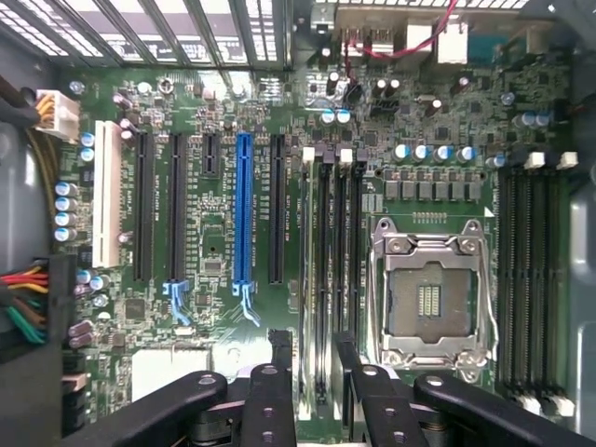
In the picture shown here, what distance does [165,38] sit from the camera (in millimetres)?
193

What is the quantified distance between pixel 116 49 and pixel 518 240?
10.50 inches

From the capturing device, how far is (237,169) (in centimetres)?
21.6

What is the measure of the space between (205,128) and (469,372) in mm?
225

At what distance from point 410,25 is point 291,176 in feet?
0.35

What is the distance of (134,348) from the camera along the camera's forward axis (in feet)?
0.74

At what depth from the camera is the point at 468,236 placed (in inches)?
8.96

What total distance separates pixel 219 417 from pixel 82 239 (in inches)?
7.04

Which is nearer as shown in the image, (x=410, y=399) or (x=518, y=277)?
(x=410, y=399)

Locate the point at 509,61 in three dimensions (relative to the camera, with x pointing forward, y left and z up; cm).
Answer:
(22.8, -13.4, 10.4)

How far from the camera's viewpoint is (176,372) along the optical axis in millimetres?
218

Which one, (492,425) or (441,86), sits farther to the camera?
(441,86)

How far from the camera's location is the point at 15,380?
169mm

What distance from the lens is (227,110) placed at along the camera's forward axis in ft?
0.75

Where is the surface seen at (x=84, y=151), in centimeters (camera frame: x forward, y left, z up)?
(21.8, 12.8, 4.6)

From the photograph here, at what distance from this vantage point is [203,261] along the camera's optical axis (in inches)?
8.93

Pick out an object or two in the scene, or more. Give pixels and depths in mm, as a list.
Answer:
- processor socket (430, 301): 227 mm

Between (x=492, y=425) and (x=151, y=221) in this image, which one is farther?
(x=151, y=221)
